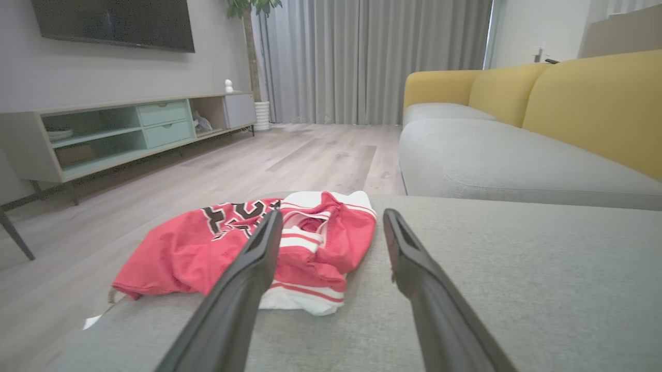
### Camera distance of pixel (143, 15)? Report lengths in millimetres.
1781 millimetres.

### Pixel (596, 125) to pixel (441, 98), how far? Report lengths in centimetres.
188.1 centimetres.

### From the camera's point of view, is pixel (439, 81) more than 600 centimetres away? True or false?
False.

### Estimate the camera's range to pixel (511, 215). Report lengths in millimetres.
365 millimetres.

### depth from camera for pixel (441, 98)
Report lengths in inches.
102.0 inches.

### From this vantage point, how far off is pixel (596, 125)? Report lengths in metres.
0.877 metres.

